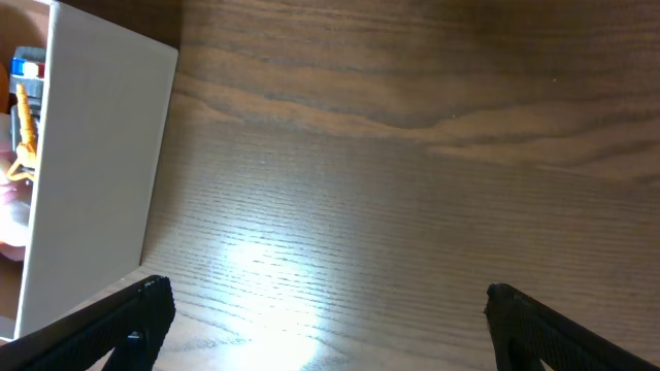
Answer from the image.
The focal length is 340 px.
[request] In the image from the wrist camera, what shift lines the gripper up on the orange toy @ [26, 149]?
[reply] It needs 18.0 cm to the left and 0.8 cm up.
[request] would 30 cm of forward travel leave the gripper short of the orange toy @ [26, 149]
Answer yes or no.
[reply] No.
